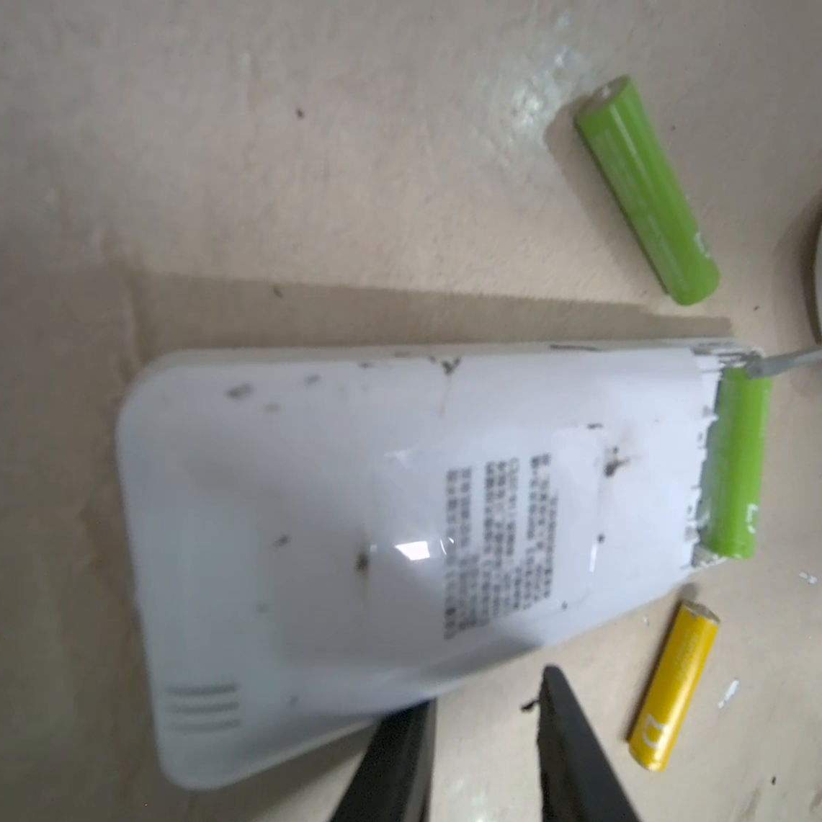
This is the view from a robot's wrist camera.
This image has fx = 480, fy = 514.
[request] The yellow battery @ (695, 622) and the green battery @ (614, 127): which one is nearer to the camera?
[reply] The green battery
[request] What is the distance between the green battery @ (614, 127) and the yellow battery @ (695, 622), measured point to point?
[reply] 11.5 centimeters
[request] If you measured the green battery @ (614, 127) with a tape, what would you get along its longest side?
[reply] 4.3 centimeters
